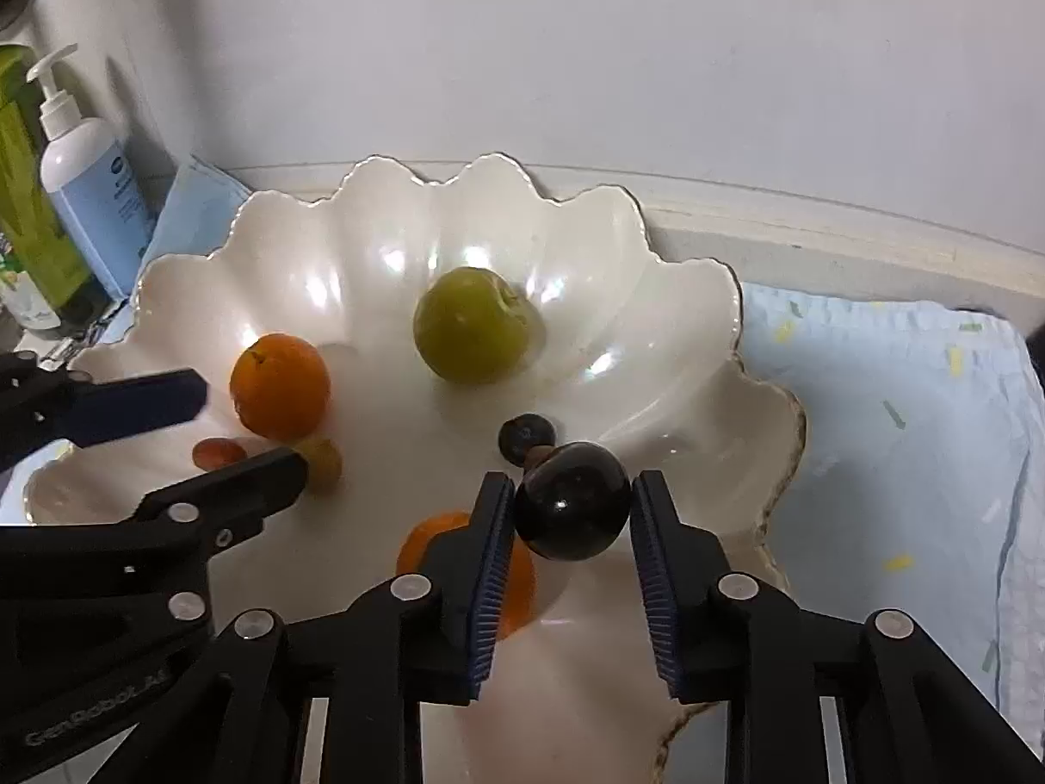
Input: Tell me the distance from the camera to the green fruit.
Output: 0.203 metres.
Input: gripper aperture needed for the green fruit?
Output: 0.048 metres.
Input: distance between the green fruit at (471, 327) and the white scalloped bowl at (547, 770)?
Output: 0.156 metres.
